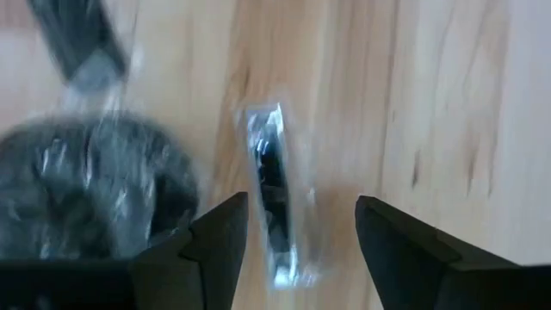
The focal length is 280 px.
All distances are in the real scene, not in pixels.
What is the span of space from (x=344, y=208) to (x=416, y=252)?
0.063 m

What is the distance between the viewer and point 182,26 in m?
0.129

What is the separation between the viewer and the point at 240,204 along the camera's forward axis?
9.2cm

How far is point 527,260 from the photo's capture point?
13.1cm

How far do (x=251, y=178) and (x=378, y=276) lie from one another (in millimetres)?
66

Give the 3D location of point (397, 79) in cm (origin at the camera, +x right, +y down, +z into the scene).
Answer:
(5.8, -3.6, 13.2)

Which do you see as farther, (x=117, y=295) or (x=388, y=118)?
(x=388, y=118)

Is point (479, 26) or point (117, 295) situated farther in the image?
point (479, 26)

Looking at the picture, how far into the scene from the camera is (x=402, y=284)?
7.2 cm

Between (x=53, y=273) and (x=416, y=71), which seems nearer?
(x=53, y=273)

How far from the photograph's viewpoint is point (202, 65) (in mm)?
129

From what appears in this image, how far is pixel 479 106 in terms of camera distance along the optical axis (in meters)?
0.133

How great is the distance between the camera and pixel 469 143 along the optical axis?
0.433ft

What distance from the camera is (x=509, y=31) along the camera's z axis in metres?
0.134

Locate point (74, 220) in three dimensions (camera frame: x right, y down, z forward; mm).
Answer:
(-88, 28, 121)

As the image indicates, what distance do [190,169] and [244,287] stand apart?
0.194 feet

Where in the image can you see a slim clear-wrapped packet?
(271, 193)

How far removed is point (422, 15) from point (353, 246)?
11.5 cm
